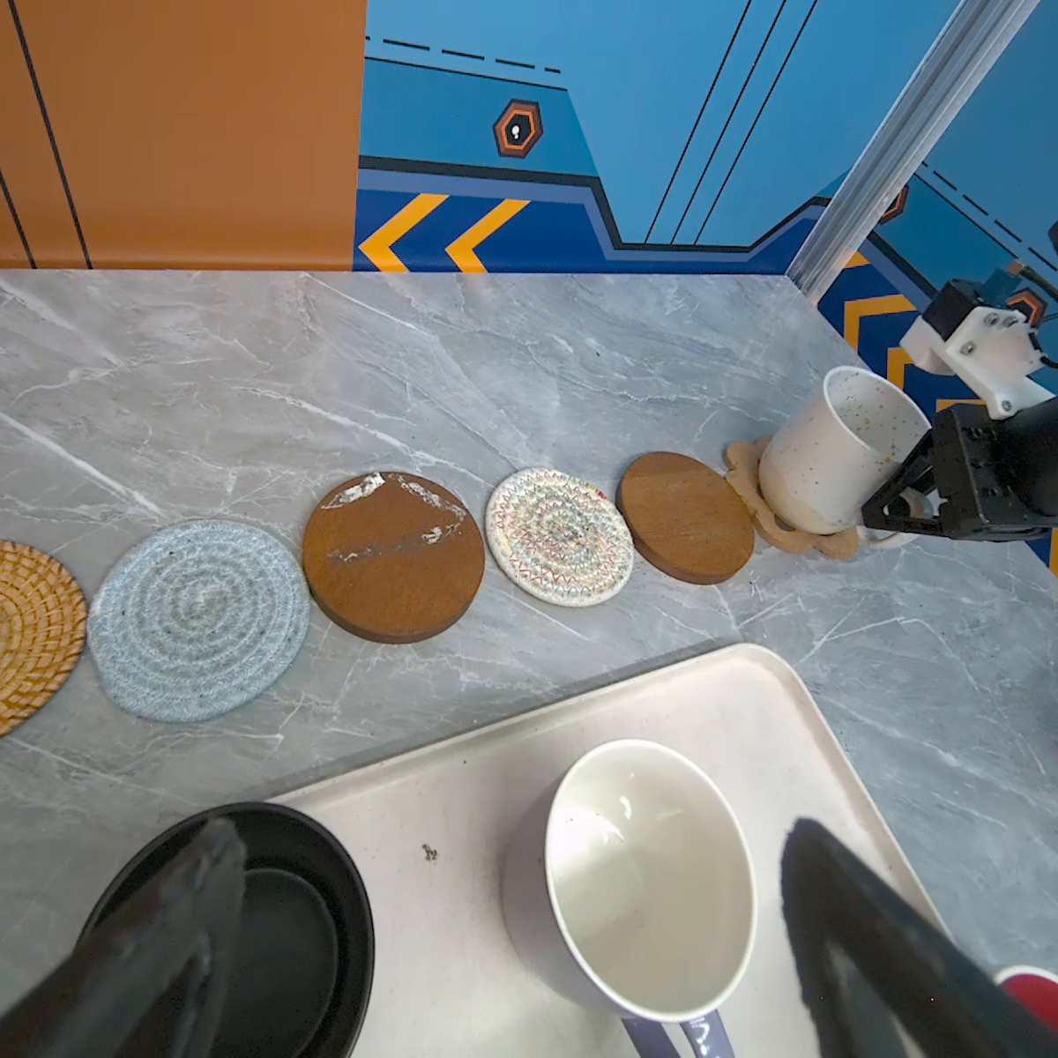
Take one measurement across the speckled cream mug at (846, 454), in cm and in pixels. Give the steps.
Real size ≈ 12.2 cm
Opposite edges: (828, 534), (866, 369)
Size in pixels = sqrt((866 - 828)^2 + (534 - 369)^2) = 169 px
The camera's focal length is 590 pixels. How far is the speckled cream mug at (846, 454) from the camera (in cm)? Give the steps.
Depth = focal length * real size / size in pixels = 590 * 12.2 / 169 = 42.6 cm
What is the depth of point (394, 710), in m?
0.32
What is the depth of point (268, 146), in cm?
44.6
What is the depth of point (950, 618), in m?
0.48
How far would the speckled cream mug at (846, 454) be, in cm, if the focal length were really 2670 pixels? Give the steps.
Depth = focal length * real size / size in pixels = 2670 * 12.2 / 169 = 192.7 cm
